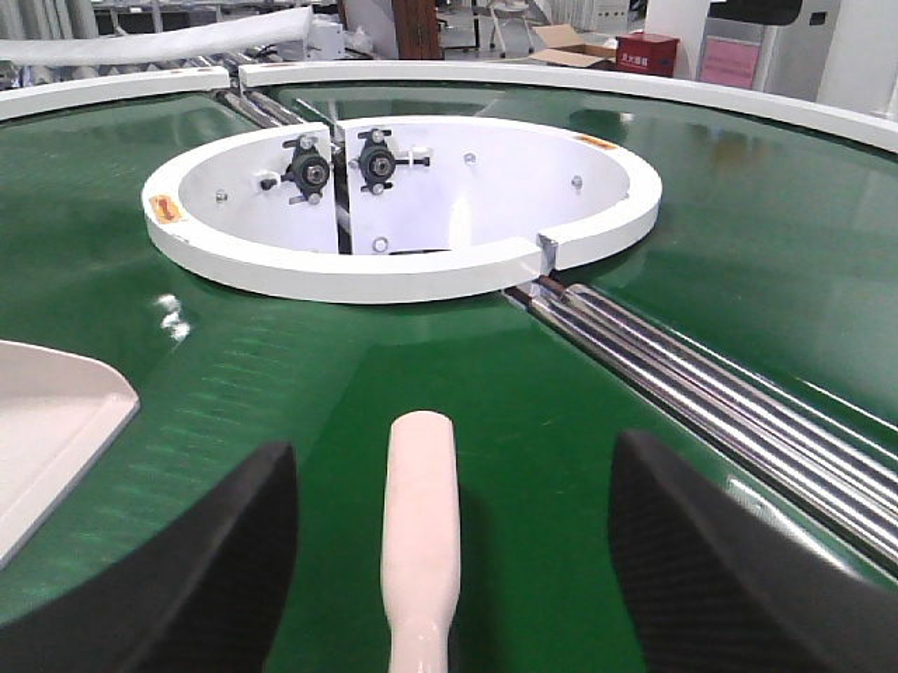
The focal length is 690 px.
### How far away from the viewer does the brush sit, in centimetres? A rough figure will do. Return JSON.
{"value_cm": 34}

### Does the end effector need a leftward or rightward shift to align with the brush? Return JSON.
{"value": "left"}

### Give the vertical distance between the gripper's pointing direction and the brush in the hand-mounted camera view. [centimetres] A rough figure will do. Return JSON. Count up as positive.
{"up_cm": -15}

